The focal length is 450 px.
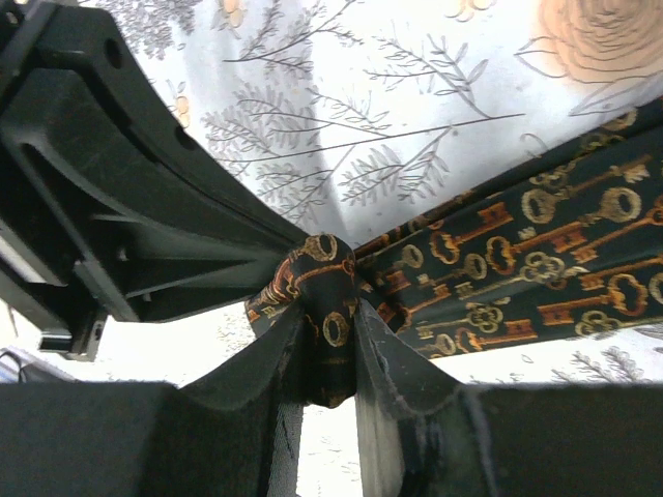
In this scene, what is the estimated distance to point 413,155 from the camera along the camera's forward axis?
0.167m

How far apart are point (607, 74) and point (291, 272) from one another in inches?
4.18

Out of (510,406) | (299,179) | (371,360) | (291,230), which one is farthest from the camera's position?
(299,179)

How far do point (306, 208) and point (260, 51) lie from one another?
7.2cm

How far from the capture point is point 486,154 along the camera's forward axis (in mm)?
151

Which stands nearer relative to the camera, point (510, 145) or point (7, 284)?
point (7, 284)

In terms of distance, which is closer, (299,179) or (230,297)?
(230,297)

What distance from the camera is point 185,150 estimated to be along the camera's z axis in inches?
5.65

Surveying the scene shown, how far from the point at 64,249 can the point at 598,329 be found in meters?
0.160

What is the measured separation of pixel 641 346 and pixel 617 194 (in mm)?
52

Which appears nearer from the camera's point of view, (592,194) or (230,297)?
(592,194)

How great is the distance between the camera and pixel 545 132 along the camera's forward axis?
13.9cm

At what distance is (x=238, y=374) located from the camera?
8.3 cm

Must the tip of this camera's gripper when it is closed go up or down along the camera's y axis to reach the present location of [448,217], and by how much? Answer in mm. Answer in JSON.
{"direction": "up", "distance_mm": 31}

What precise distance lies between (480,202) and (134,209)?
0.106m

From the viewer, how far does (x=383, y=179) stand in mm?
177

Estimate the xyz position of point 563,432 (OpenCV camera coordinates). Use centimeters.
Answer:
(1.6, 1.3, 3.1)

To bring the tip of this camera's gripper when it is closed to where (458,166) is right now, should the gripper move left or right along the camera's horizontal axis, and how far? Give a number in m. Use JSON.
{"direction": "right", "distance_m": 0.045}

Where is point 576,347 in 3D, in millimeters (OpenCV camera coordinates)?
(83, 33, 149)

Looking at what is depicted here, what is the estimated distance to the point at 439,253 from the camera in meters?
0.159

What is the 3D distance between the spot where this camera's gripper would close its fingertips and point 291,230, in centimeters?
3.7

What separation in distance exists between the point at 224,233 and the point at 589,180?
0.110 metres

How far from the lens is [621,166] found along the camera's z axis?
0.392ft

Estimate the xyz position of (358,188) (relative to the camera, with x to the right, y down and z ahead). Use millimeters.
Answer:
(11, -25, 185)

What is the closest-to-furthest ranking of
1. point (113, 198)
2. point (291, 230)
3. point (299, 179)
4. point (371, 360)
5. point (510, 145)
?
1. point (371, 360)
2. point (113, 198)
3. point (510, 145)
4. point (291, 230)
5. point (299, 179)

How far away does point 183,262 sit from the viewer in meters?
0.162

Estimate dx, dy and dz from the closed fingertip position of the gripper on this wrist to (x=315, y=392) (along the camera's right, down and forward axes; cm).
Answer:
(-0.4, 2.0, -2.6)
